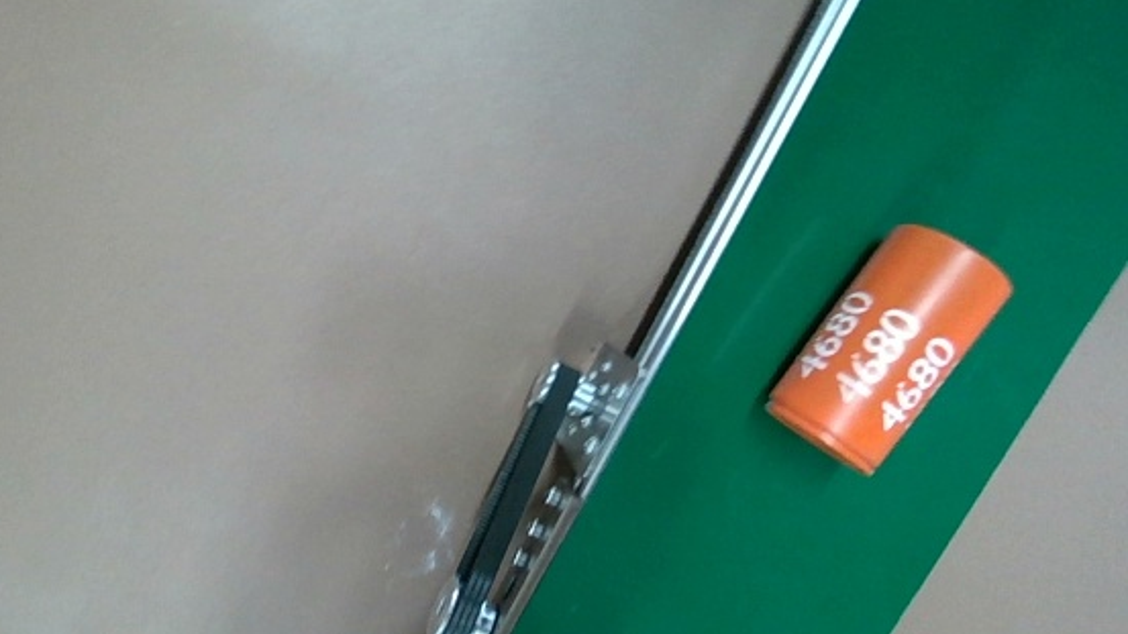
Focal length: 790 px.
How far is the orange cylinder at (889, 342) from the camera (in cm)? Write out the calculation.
Real size ≈ 8.6 cm
Endpoints: (813, 443), (964, 245)
Apparent size = √((964 − 813)² + (443 − 245)²) = 249 px
Distance = focal length × real size ÷ apparent size = 790 × 8.6 ÷ 249 = 27.3 cm
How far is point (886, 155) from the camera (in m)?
0.286
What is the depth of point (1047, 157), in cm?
29.0
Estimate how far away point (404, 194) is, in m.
0.341
